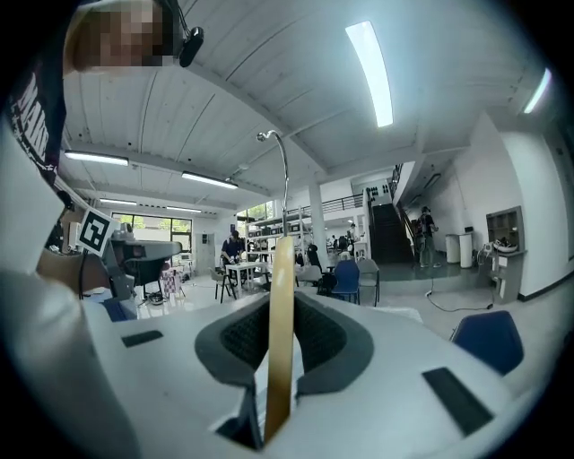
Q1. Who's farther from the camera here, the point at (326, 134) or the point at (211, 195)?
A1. the point at (211, 195)

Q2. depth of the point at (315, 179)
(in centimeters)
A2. 306cm

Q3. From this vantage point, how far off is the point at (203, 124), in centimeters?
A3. 139cm

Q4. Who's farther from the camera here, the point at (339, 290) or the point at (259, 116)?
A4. the point at (339, 290)

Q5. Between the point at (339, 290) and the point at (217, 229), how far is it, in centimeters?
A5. 529cm

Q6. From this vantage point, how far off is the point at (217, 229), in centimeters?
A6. 546cm

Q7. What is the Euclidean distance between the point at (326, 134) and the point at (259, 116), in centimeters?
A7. 109cm

